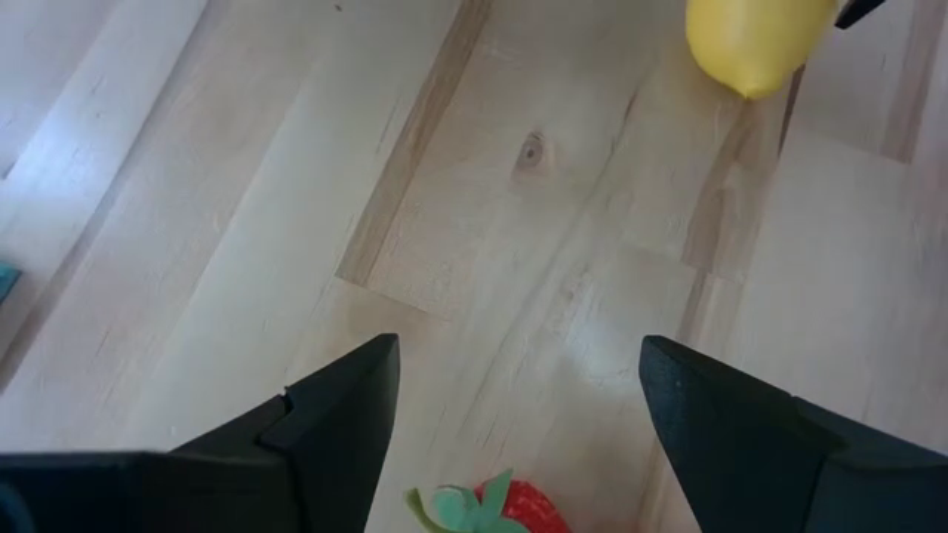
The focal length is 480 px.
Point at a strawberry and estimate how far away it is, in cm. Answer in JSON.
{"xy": [505, 508], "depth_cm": 13.9}
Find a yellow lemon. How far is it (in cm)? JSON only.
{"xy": [751, 36], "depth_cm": 15.1}
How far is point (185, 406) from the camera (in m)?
0.161
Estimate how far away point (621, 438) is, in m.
0.155
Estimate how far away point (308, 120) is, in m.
0.184
